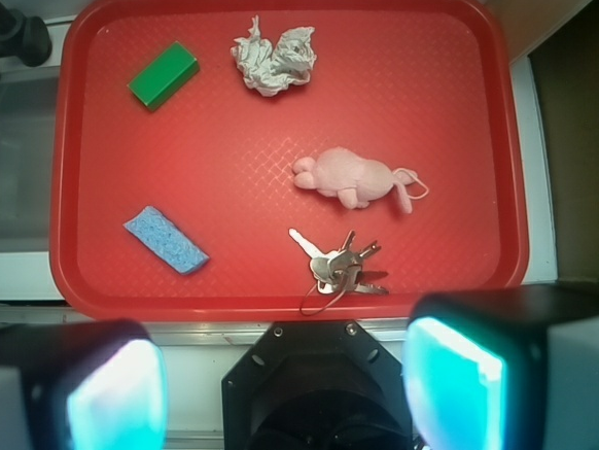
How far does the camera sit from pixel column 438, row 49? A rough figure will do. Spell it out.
Thirty-two centimetres.
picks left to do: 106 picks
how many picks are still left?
106 picks
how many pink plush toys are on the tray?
just one
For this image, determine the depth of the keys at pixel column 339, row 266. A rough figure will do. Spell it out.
Twenty-nine centimetres.
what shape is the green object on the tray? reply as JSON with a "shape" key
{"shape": "rectangular block"}
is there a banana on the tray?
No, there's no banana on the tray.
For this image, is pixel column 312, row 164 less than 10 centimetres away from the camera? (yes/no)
No.
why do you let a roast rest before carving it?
Resting lets the juices settle back into the meat so less runs out when you cut it.
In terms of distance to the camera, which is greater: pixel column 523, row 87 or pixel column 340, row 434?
Pixel column 523, row 87.
